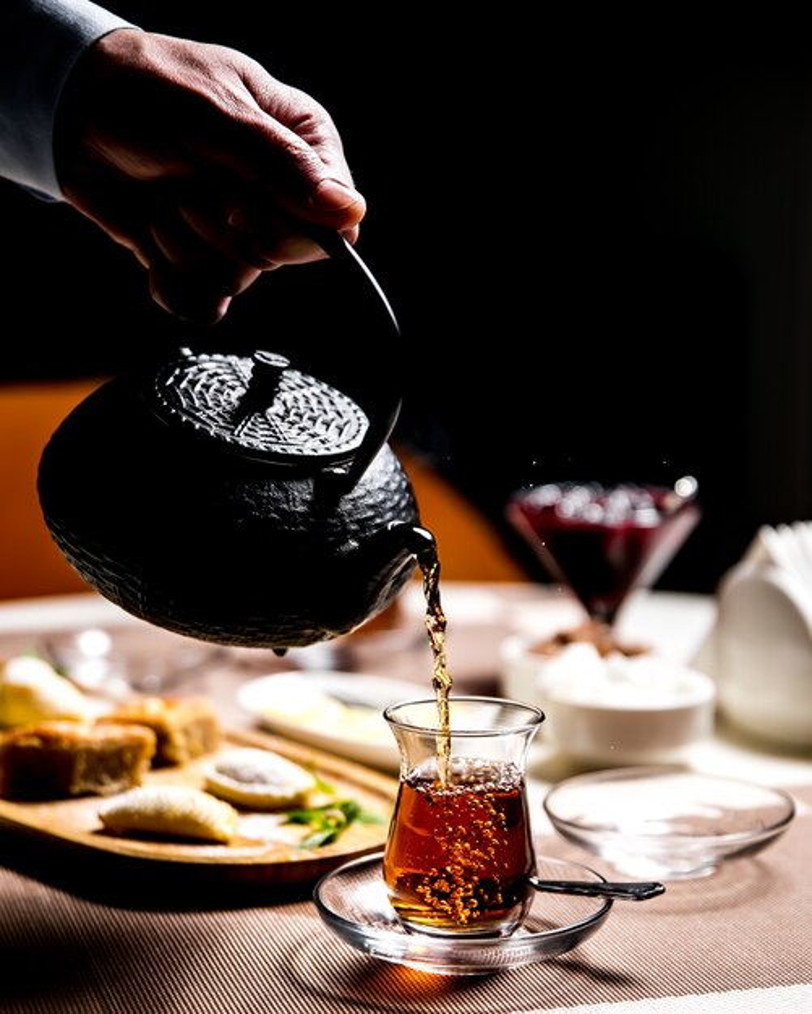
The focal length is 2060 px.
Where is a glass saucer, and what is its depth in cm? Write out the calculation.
Location: (456, 956)
Endpoints: (320, 914), (598, 927)
Span in the image = √((598 - 320)² + (927 - 914)²) = 278 px
True span ≈ 10.4 cm
Distance = focal length · true span / span in the image = 2060 · 10.4 / 278 = 77.1 cm
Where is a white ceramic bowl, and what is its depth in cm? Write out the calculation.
Location: (610, 702)
Endpoints: (501, 676), (712, 726)
Span in the image = √((712 - 501)² + (726 - 676)²) = 217 px
True span ≈ 10.6 cm
Distance = focal length · true span / span in the image = 2060 · 10.6 / 217 = 100.6 cm
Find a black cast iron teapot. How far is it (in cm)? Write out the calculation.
Location: (234, 499)
Endpoints: (42, 460), (431, 545)
Span in the image = √((431 - 42)² + (545 - 460)²) = 398 px
True span ≈ 14.8 cm
Distance = focal length · true span / span in the image = 2060 · 14.8 / 398 = 76.6 cm
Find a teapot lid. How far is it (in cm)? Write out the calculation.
Location: (260, 407)
Endpoints: (153, 379), (363, 436)
Span in the image = √((363 - 153)² + (436 - 379)²) = 218 px
True span ≈ 8.3 cm
Distance = focal length · true span / span in the image = 2060 · 8.3 / 218 = 78.4 cm
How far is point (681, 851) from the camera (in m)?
0.858
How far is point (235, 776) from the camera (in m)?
0.920
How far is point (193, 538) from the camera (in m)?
0.753
